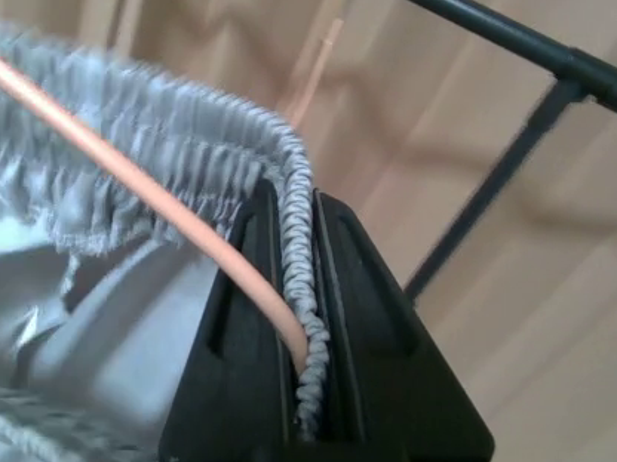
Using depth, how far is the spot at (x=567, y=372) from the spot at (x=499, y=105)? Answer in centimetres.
About 39.6 cm.
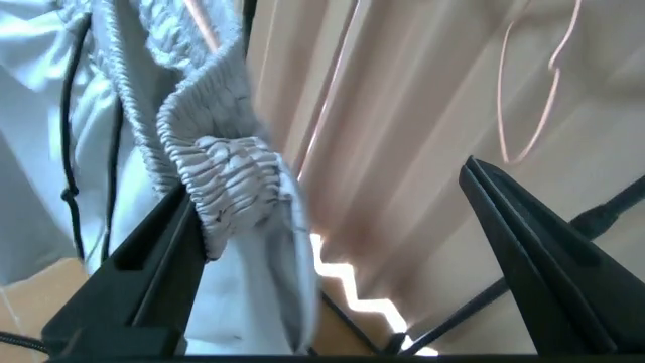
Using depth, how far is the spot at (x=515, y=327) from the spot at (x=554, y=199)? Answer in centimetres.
About 33.9 cm.
